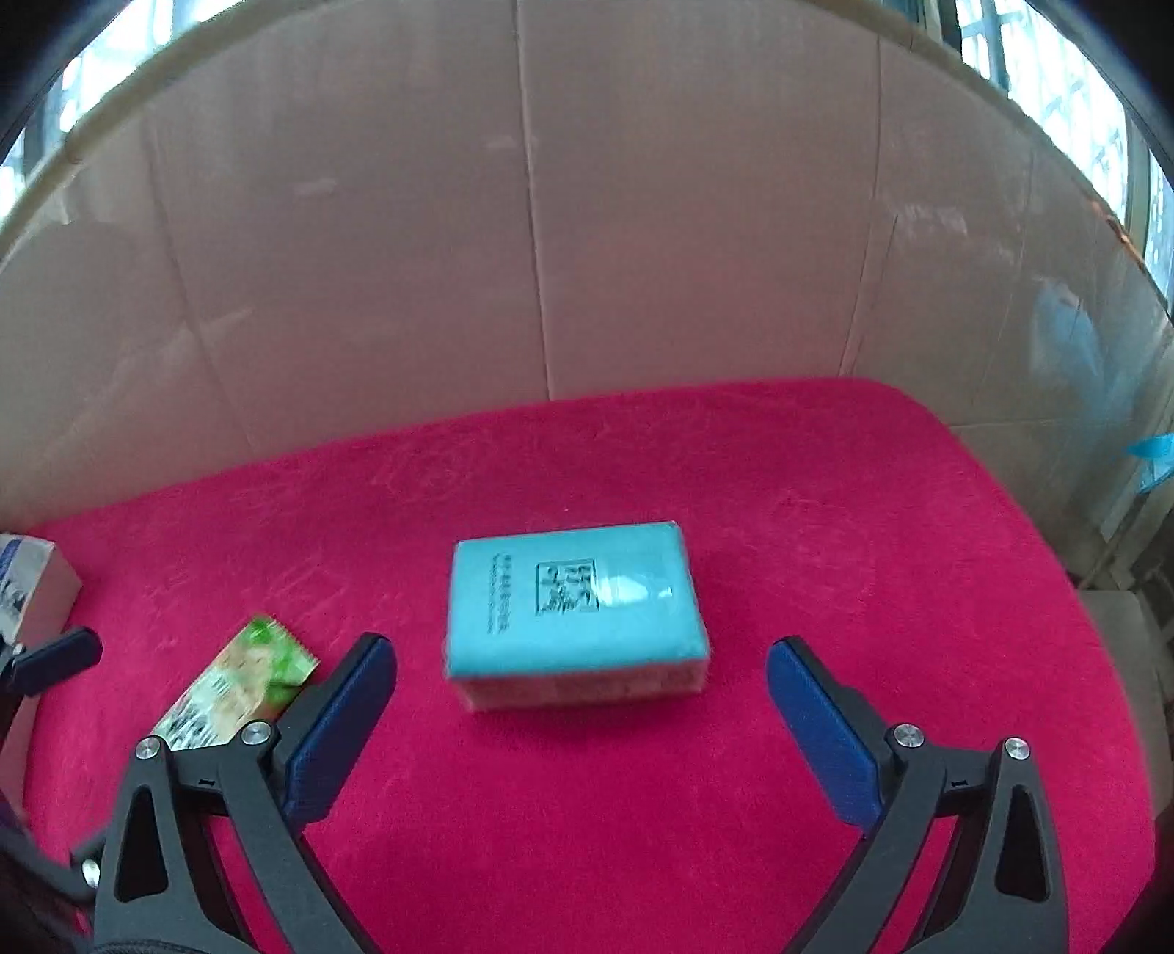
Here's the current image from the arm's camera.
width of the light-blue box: 7.7cm.
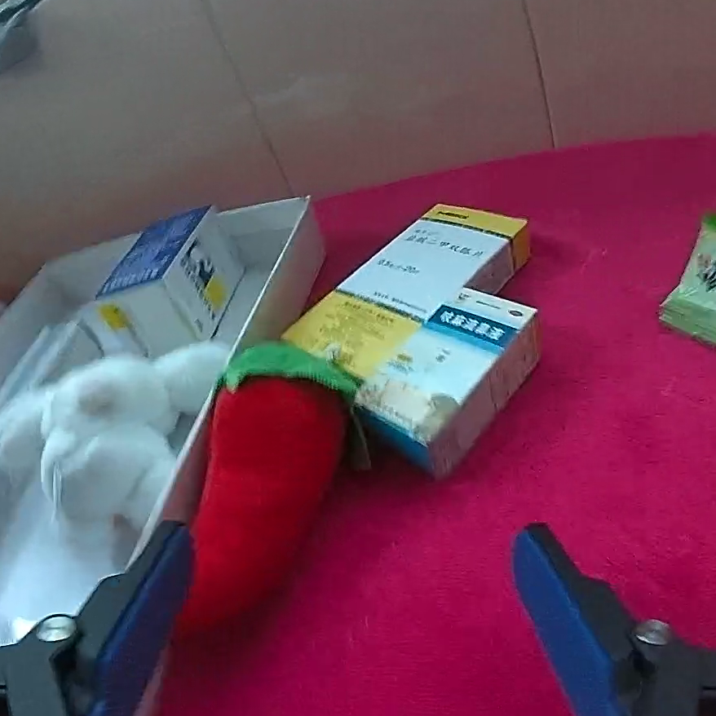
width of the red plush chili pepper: 3.8cm.
